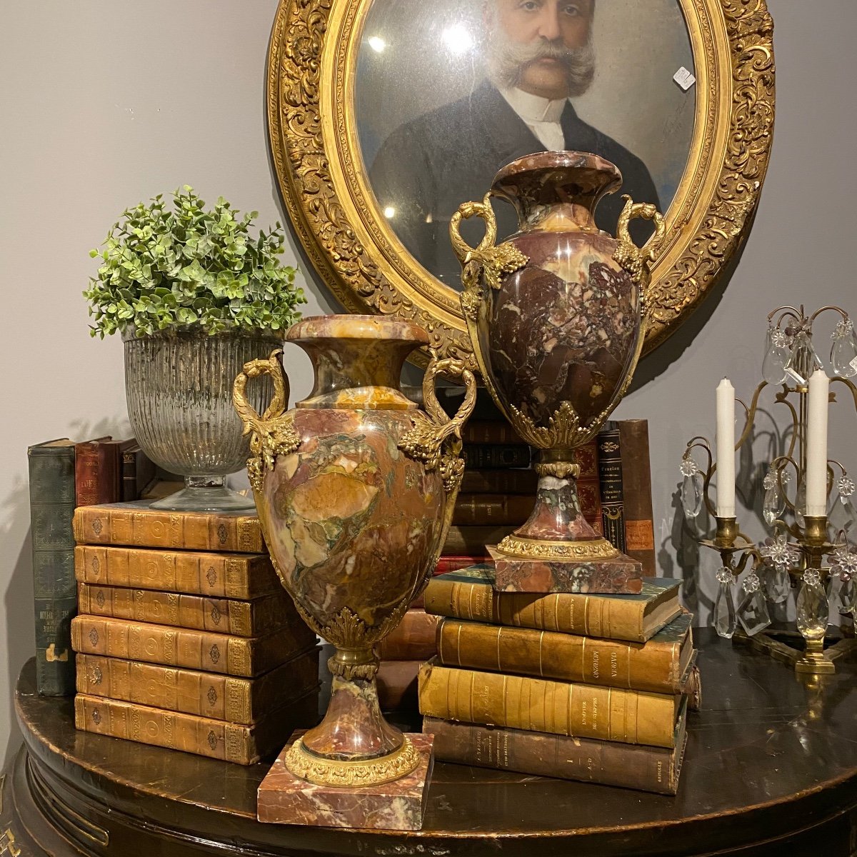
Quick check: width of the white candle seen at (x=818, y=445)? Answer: 0.7 inches
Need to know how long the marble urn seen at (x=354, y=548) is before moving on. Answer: 15.7 inches
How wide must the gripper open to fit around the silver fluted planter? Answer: 6.8 inches
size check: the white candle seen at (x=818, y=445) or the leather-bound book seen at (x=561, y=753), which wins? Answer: The leather-bound book
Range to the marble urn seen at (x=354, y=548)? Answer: 38.7 inches
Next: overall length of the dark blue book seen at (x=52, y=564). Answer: 9.6 inches
